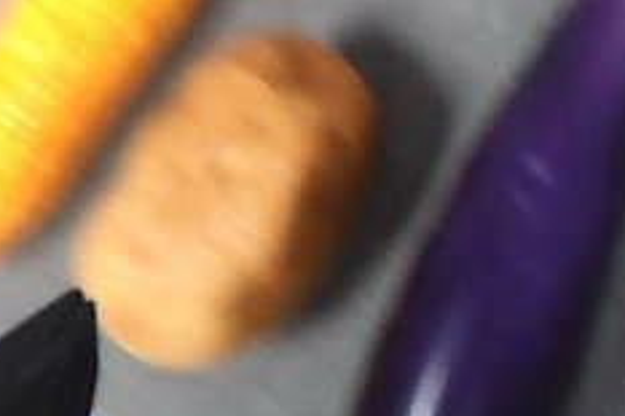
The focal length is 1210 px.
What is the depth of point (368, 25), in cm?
34.9
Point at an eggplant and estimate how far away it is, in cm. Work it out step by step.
Location: (532, 232)
Opposite edges: (456, 186), (612, 250)
Apparent size = sqrt((612 - 456)^2 + (250 - 186)^2) = 169 px
Physical size: about 3.9 cm
Distance = focal length * physical size / apparent size = 1210 * 3.9 / 169 = 27.9 cm
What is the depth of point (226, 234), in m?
0.298
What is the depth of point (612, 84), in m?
0.281
